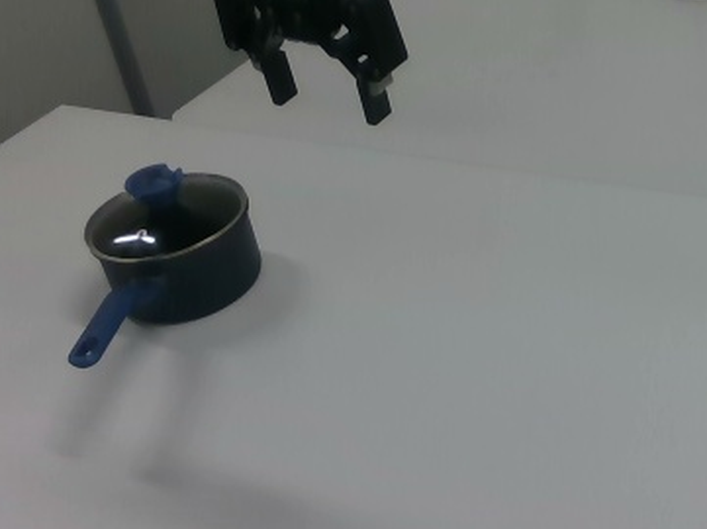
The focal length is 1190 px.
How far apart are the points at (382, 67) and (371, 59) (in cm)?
1.0
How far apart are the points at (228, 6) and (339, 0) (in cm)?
10.5
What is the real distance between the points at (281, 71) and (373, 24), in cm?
12.8
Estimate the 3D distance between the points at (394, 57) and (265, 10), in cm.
9.8
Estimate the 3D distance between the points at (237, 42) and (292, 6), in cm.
7.6
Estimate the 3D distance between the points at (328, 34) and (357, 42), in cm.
2.3
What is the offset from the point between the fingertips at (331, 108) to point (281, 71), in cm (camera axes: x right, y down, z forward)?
-4.0, -2.9, 0.9
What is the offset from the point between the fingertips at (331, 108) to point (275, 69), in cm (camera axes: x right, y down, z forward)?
-4.3, -3.0, 0.3
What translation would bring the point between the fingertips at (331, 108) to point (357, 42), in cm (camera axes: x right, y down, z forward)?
2.7, -4.1, -5.4
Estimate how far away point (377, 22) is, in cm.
80.5
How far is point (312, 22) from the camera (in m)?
0.814
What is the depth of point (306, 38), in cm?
83.7
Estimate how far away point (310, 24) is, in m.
0.814
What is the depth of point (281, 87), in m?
0.898
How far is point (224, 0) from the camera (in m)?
0.858
